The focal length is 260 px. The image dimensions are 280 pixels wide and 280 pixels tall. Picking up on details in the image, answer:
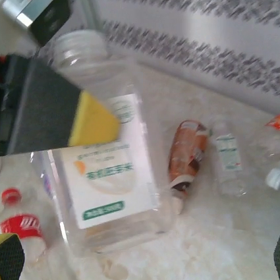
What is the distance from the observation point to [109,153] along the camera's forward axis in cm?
19.0

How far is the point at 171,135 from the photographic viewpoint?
1.762 ft

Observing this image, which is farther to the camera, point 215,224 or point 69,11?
point 215,224

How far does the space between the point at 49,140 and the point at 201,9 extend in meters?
0.49

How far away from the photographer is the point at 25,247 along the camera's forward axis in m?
0.38

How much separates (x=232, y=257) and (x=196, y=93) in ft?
1.27

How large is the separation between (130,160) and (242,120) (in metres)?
0.41

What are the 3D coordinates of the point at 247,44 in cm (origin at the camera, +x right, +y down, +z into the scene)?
(20.8, -18.4, 49.7)

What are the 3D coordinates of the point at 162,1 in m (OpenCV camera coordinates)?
(0.052, -0.310, 0.584)

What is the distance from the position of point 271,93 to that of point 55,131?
1.605ft

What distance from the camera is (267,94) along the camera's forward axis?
1.729 feet

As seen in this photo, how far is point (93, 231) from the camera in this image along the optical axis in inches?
7.60

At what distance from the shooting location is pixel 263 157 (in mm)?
422

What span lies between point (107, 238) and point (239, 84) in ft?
1.57

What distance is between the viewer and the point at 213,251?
14.08 inches

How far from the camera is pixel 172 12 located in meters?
0.58

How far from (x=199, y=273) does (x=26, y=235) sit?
0.25m

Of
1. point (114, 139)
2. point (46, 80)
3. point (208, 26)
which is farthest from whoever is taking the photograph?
point (208, 26)

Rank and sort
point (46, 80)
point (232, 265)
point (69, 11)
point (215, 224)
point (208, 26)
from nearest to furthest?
point (46, 80), point (69, 11), point (232, 265), point (215, 224), point (208, 26)

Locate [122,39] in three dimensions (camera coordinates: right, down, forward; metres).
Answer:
(-0.050, -0.296, 0.771)

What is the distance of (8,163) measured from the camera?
1.853 feet

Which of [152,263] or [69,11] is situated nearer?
[69,11]

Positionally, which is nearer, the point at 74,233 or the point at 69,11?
the point at 74,233
